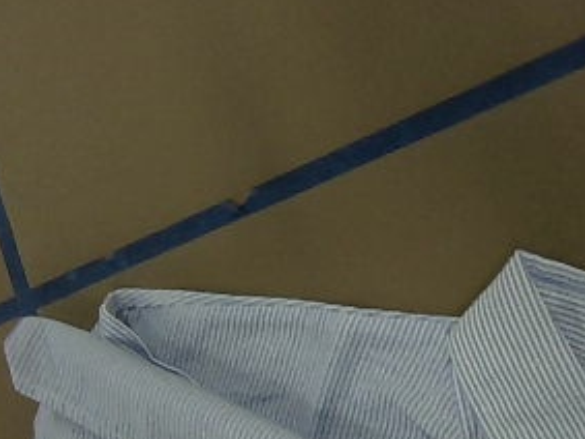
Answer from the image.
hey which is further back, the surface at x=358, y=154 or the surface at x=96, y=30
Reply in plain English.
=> Farther: the surface at x=96, y=30
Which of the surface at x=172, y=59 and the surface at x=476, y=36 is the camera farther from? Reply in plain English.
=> Probably the surface at x=172, y=59.
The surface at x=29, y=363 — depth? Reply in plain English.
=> Approximately 43 centimeters.
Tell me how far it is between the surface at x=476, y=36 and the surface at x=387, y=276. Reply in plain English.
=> 10 centimeters
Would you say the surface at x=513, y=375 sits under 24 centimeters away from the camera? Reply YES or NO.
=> NO
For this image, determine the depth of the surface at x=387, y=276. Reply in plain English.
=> About 37 centimeters from the camera.
